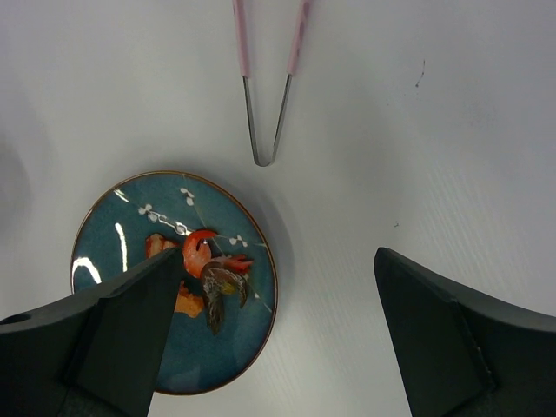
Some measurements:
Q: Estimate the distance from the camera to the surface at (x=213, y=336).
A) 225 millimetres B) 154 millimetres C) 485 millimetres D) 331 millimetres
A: D
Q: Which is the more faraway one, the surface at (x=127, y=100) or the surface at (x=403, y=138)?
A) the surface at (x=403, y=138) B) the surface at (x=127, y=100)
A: B
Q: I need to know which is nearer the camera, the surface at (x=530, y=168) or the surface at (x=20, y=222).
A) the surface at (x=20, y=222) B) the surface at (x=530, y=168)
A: B
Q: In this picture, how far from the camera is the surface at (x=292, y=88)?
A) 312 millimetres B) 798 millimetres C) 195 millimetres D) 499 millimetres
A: A
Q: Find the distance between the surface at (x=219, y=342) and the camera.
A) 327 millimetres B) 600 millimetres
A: A
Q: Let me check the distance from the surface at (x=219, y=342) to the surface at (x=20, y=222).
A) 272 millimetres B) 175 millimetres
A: A
